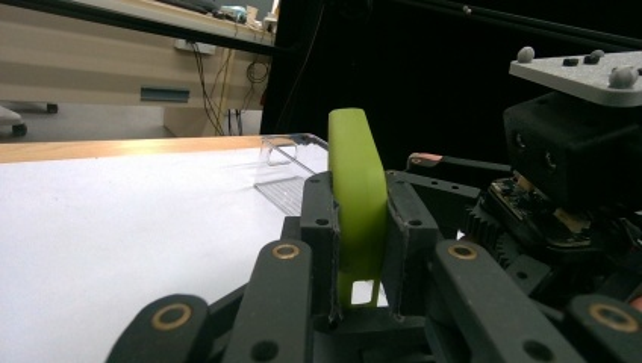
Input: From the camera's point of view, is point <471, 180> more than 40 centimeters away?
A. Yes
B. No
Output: B
